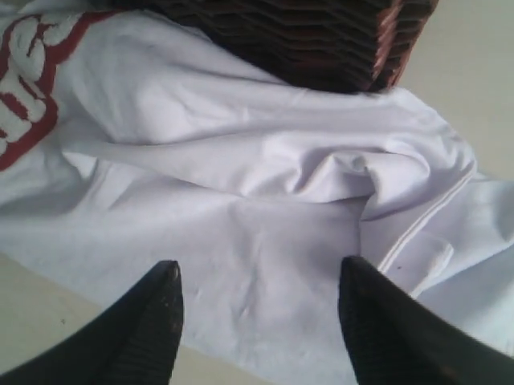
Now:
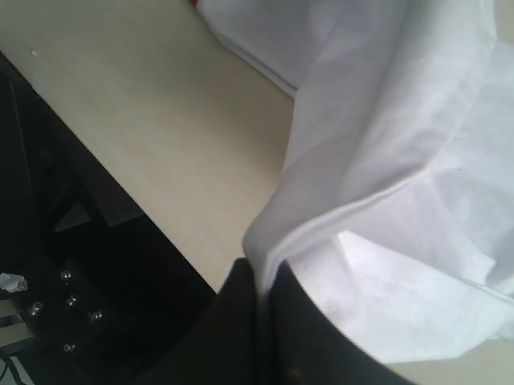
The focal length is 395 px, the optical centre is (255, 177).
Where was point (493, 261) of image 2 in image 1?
out of view
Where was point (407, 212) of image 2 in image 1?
out of view
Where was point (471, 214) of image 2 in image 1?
out of view
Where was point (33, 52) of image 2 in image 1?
out of view
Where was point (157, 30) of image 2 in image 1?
out of view
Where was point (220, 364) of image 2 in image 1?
on the gripper
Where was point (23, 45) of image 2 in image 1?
out of view
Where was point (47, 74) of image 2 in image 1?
out of view
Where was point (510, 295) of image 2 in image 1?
out of view
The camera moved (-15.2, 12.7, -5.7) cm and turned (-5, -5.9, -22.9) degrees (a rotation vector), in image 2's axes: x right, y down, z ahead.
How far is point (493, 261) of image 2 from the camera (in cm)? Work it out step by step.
Same point in image 1: out of view, so can't triangulate
Estimated depth ~ 28.6 cm
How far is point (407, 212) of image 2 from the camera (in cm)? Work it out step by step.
Same point in image 1: out of view, so can't triangulate
Estimated depth ~ 29.1 cm
